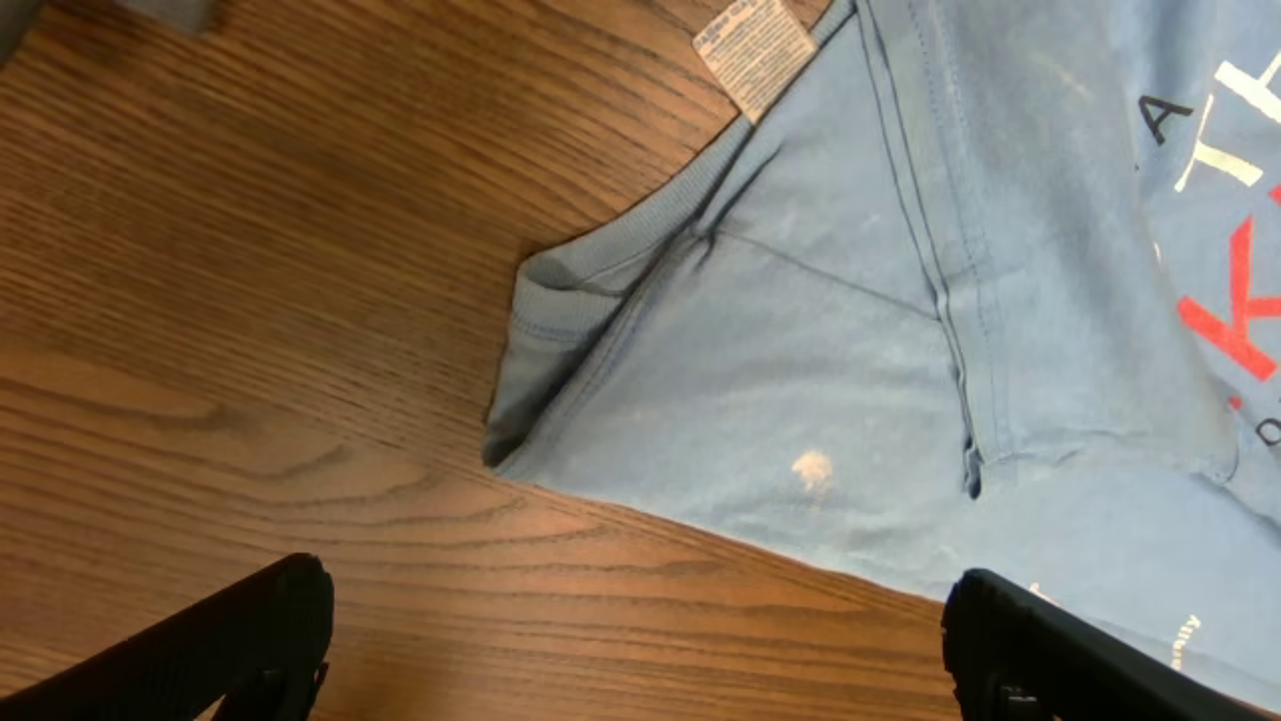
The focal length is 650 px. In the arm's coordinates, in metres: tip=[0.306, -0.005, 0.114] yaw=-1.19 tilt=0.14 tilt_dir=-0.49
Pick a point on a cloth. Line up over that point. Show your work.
Cloth: at (895, 357)
Where the gripper would land: (600, 334)
Gap right in the picture ≈ 0.100 m
Gap up in the picture ≈ -0.010 m
Picture right, in the arm's axes = (cos(yaw), sin(yaw)) = (cos(-1.19), sin(-1.19)) = (0.372, -0.928)
Picture up, in the arm's axes = (-sin(yaw), cos(yaw)) = (0.928, 0.372)
Move = gap right × picture right + gap up × picture up = 0.100 × (0.372, -0.928) + (-0.010) × (0.928, 0.372) = (0.028, -0.097) m
Goal = tip + move = (0.306, -0.005) + (0.028, -0.097) = (0.334, -0.102) m
Length of the move = √(0.028² + (-0.097)²) = 0.101 m
Lined up to begin with (within 0.02 m)? 0.101 ≥ 0.02, so no
